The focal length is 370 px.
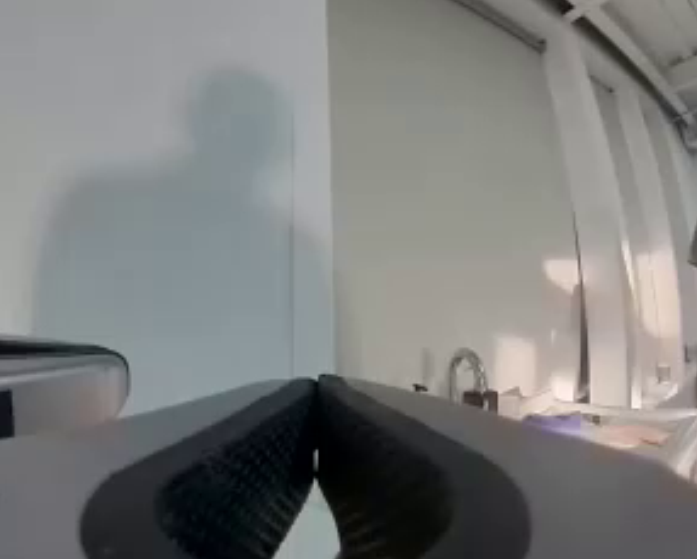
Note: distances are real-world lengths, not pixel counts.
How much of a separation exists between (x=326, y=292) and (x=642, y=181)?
3.055 meters

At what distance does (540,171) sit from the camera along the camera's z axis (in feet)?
5.753

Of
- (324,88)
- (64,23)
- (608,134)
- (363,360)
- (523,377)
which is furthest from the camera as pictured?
(608,134)

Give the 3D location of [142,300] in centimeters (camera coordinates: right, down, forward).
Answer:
(-35.9, 4.9, 59.6)

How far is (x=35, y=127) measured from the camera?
0.488 m

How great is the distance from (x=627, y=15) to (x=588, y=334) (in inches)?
92.36

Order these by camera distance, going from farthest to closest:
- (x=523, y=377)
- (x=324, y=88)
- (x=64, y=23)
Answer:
(x=523, y=377)
(x=324, y=88)
(x=64, y=23)

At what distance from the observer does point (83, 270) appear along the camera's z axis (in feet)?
1.785

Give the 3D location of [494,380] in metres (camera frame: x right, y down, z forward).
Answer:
(0.562, 0.402, 1.421)

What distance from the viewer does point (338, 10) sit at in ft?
3.549

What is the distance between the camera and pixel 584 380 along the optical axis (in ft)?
6.324

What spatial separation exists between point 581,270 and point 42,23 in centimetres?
248.8

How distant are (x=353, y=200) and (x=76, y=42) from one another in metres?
0.822

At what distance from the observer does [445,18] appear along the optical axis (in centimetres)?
142.0

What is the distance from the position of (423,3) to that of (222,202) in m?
1.410

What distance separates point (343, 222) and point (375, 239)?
0.121 metres

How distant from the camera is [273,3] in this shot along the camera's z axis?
73.1cm

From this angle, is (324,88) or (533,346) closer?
(324,88)

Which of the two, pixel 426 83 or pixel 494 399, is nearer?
pixel 494 399

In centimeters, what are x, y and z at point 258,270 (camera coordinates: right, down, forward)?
(-17.4, -1.3, 70.7)

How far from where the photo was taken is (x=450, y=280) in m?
1.293

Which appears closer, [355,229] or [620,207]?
[355,229]

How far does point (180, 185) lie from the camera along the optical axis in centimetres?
62.9
